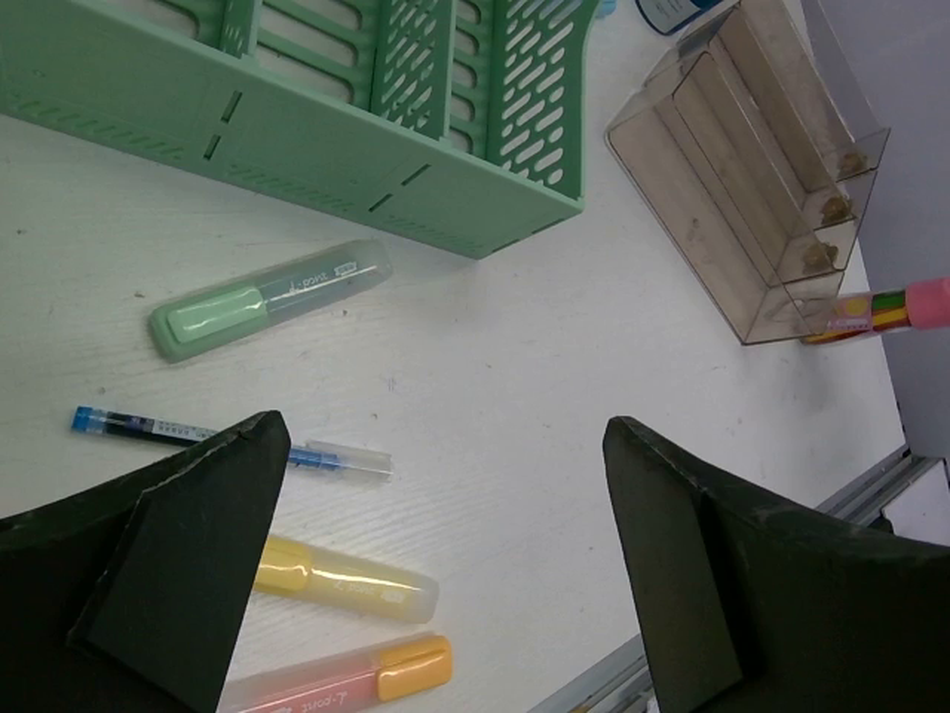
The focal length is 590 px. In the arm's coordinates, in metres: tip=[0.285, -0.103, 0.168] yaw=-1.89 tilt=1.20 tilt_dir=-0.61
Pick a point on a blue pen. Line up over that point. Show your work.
Blue pen: pixel (321, 456)
Where the gripper would land: (266, 456)
Offset right in the image ≈ 0.024 m
Offset up in the image ≈ 0.000 m
Image right, in the arm's axes = (cos(yaw), sin(yaw)) = (cos(-1.89), sin(-1.89)) = (-0.314, -0.949)
Image up, in the arm's axes = (-sin(yaw), cos(yaw)) = (0.949, -0.314)
Move = offset right × image right + offset up × image up = 0.024 × (-0.314, -0.949) + 0.000 × (0.949, -0.314) = (-0.008, -0.023) m
New position = tip + move = (0.285, -0.103) + (-0.008, -0.023) = (0.277, -0.126) m
Length of the move = √((-0.008)² + (-0.023)²) = 0.024 m
Lined up to begin with (within 0.02 m)? 0.024 ≥ 0.02, so no
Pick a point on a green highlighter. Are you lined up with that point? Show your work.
Green highlighter: pixel (218, 315)
Where the gripper would land: (266, 456)
Offset right in the image ≈ -0.030 m
Offset up in the image ≈ 0.059 m
Image right, in the arm's axes = (cos(yaw), sin(yaw)) = (cos(-1.89), sin(-1.89)) = (-0.314, -0.949)
Image up, in the arm's axes = (-sin(yaw), cos(yaw)) = (0.949, -0.314)
Move = offset right × image right + offset up × image up = -0.030 × (-0.314, -0.949) + 0.059 × (0.949, -0.314) = (0.065, 0.010) m
New position = tip + move = (0.285, -0.103) + (0.065, 0.010) = (0.350, -0.093) m
Length of the move = √(0.065² + 0.010²) = 0.066 m
Lined up (within 0.02 m)? 0.066 ≥ 0.02, so no
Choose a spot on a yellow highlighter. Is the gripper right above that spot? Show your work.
Yellow highlighter: pixel (294, 571)
Where the gripper would land: (266, 456)
Offset right in the image ≈ 0.012 m
Offset up in the image ≈ -0.051 m
Image right, in the arm's axes = (cos(yaw), sin(yaw)) = (cos(-1.89), sin(-1.89)) = (-0.314, -0.949)
Image up, in the arm's axes = (-sin(yaw), cos(yaw)) = (0.949, -0.314)
Move = offset right × image right + offset up × image up = 0.012 × (-0.314, -0.949) + (-0.051) × (0.949, -0.314) = (-0.052, 0.005) m
New position = tip + move = (0.285, -0.103) + (-0.052, 0.005) = (0.233, -0.098) m
Length of the move = √((-0.052)² + 0.005²) = 0.052 m
Lined up (within 0.02 m)? 0.052 ≥ 0.02, so no
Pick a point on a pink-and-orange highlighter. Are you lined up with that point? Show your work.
Pink-and-orange highlighter: pixel (354, 682)
Where the gripper would land: (266, 456)
Offset right in the image ≈ 0.045 m
Offset up in the image ≈ -0.103 m
Image right, in the arm's axes = (cos(yaw), sin(yaw)) = (cos(-1.89), sin(-1.89)) = (-0.314, -0.949)
Image up, in the arm's axes = (-sin(yaw), cos(yaw)) = (0.949, -0.314)
Move = offset right × image right + offset up × image up = 0.045 × (-0.314, -0.949) + (-0.103) × (0.949, -0.314) = (-0.112, -0.010) m
New position = tip + move = (0.285, -0.103) + (-0.112, -0.010) = (0.173, -0.113) m
Length of the move = √((-0.112)² + (-0.010)²) = 0.112 m
Lined up (within 0.02 m)? 0.112 ≥ 0.02, so no
